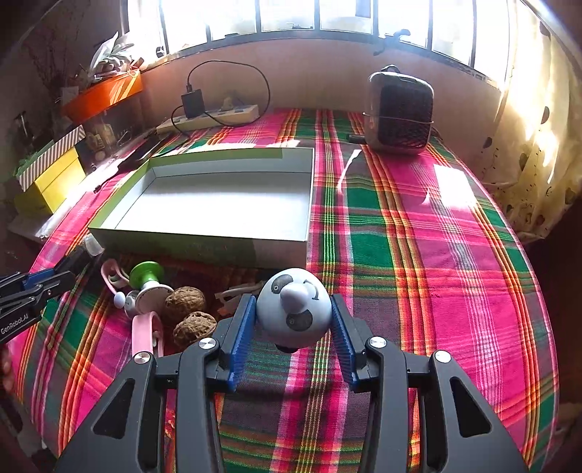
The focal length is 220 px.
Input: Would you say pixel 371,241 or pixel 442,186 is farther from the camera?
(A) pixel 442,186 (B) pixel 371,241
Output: A
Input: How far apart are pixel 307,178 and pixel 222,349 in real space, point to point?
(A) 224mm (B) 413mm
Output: A
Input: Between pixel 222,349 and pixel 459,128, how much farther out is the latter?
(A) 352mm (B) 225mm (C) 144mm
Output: A
